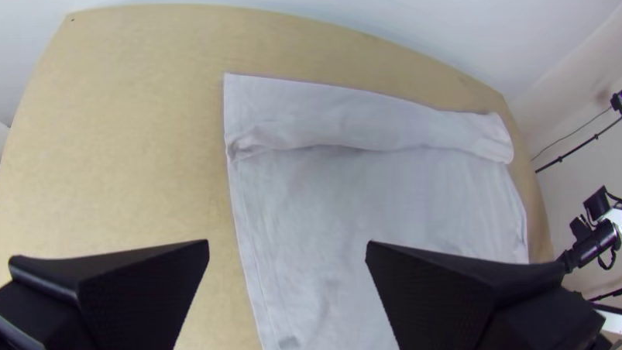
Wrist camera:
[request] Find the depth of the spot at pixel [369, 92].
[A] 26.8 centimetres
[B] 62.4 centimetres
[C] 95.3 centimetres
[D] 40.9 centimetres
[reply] D
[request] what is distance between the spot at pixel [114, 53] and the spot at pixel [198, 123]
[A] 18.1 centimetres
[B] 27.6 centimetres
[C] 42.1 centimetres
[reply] A
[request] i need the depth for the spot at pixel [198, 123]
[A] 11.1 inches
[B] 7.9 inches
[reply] A
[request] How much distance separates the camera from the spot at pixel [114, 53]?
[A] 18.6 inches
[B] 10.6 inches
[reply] B
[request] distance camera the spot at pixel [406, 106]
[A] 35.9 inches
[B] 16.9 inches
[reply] B
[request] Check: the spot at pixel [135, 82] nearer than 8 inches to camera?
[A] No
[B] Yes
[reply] A
